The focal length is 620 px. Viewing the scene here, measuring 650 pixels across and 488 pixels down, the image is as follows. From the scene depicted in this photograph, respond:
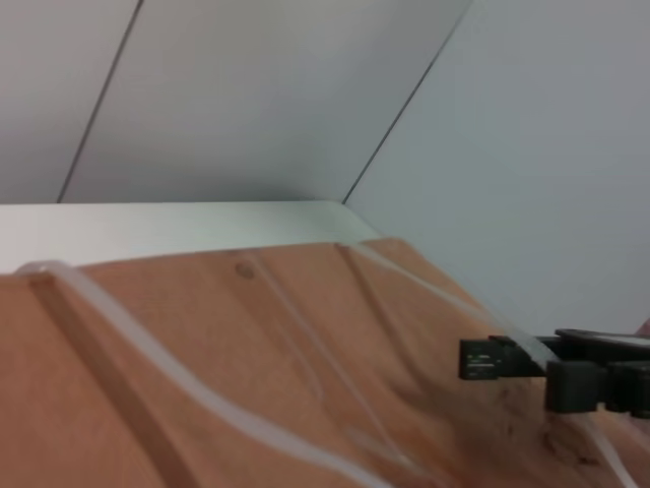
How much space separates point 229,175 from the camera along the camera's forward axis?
2.516ft

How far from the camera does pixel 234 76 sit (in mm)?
674

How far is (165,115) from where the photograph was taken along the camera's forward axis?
0.657 m

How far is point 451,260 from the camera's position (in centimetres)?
83.5

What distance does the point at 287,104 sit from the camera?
0.746m

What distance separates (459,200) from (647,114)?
23.8 cm

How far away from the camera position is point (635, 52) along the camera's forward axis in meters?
0.681

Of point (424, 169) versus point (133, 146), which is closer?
point (133, 146)

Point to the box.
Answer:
[152, 336]

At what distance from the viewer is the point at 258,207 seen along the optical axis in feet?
2.541

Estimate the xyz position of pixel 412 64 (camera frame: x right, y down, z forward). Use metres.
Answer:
(0.125, -0.241, 0.824)

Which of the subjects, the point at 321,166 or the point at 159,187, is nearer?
the point at 159,187

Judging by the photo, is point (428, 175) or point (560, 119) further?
point (428, 175)

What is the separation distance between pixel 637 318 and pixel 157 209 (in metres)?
0.542

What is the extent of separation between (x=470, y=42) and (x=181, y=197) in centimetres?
41.7

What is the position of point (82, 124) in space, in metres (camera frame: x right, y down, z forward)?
(-0.230, -0.120, 0.610)

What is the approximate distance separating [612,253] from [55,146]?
610 mm

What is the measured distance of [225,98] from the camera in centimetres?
68.7
